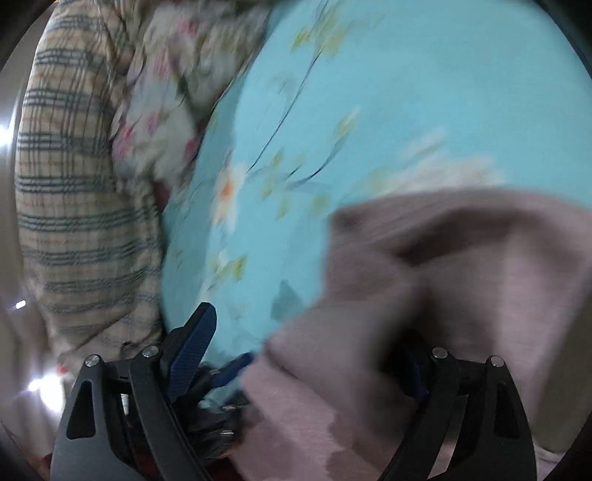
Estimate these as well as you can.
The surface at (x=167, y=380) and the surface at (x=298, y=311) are 11.5 cm apart.
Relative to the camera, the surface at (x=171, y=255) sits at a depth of 44.7 cm.
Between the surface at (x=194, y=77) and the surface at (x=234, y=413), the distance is 41.6 cm.
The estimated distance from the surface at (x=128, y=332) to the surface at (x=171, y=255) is 27.3 cm.
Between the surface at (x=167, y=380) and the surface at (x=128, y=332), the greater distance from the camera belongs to the surface at (x=128, y=332).
